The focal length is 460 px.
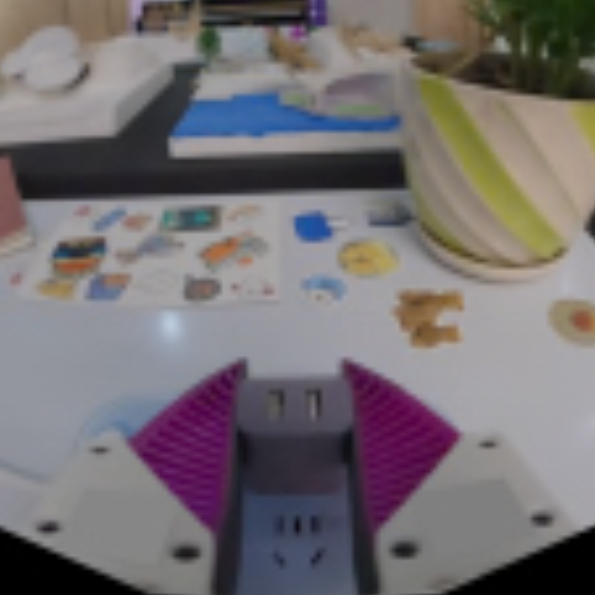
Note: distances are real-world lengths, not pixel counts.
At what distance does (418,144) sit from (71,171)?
49.6cm

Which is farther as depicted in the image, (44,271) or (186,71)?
(186,71)

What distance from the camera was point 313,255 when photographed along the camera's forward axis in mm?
378

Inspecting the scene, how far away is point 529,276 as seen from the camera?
32.2 cm

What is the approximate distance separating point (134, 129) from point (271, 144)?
291mm

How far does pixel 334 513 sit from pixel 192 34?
1359mm

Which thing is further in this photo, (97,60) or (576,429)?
(97,60)

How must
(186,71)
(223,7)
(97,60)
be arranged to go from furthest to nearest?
(223,7), (186,71), (97,60)

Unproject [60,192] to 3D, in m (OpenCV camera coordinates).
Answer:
(-0.336, -0.134, 0.578)

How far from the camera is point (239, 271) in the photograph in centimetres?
36.1

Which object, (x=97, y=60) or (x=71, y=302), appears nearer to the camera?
(x=71, y=302)

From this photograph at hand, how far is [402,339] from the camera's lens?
29.7cm

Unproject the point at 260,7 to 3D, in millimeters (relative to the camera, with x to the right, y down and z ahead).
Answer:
(-296, -2247, 3096)

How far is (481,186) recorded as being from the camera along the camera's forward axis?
0.890 ft

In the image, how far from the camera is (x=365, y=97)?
63.4cm

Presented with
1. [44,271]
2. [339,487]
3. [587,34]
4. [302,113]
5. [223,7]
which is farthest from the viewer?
[223,7]

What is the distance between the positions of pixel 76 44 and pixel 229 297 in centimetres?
73.3

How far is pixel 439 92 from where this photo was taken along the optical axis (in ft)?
0.838

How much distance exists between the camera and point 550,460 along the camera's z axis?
21.1 centimetres

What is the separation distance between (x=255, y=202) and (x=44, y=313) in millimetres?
233

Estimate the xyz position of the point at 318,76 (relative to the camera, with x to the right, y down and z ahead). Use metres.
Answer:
(0.032, -0.320, 0.617)

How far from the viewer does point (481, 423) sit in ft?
0.782

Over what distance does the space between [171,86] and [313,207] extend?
28.69 inches
